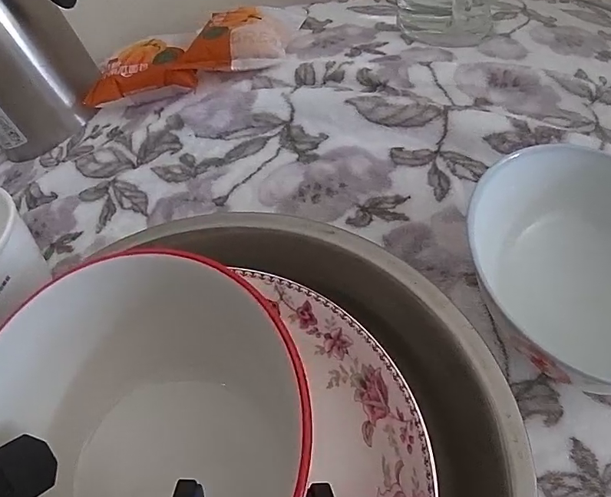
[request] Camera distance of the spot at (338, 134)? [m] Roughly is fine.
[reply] around 0.30 meters
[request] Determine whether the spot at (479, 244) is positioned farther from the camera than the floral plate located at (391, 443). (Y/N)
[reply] Y
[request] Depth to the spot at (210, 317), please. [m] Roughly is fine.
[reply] around 0.14 meters
